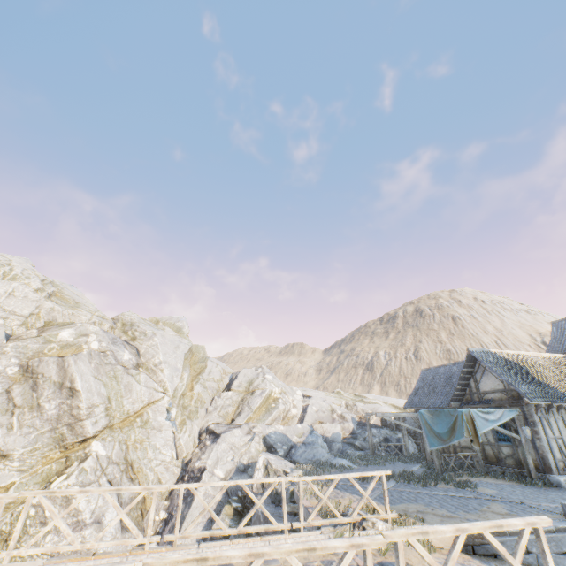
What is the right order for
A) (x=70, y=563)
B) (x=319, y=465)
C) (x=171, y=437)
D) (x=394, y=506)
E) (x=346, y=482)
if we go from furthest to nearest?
1. (x=171, y=437)
2. (x=319, y=465)
3. (x=346, y=482)
4. (x=394, y=506)
5. (x=70, y=563)

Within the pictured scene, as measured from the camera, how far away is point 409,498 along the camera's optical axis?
423 inches

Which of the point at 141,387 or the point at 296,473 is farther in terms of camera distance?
the point at 141,387

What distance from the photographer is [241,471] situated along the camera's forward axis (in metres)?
17.9

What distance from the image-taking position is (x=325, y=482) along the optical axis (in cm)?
1339

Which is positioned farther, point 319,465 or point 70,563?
point 319,465

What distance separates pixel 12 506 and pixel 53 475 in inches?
65.6

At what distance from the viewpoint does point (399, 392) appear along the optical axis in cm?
7094

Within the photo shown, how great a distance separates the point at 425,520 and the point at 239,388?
19281mm

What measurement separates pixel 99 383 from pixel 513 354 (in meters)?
26.3

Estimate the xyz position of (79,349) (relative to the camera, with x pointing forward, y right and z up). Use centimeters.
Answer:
(1938, -1396, -457)

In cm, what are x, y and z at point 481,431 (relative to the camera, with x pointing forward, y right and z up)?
(1304, 915, -683)

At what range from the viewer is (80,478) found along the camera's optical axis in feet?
48.1

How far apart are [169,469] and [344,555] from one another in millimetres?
18647

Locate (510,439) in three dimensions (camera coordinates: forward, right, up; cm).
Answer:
(1457, 1172, -808)

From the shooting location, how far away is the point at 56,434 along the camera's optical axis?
15672mm

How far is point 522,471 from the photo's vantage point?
13711 mm

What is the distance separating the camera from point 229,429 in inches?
808

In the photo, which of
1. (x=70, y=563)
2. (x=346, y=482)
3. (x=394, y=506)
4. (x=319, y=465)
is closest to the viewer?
(x=70, y=563)

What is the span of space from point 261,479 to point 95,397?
606 inches

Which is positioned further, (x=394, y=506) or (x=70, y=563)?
(x=394, y=506)

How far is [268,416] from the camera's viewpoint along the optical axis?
2239cm

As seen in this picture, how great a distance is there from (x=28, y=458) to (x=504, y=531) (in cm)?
2032
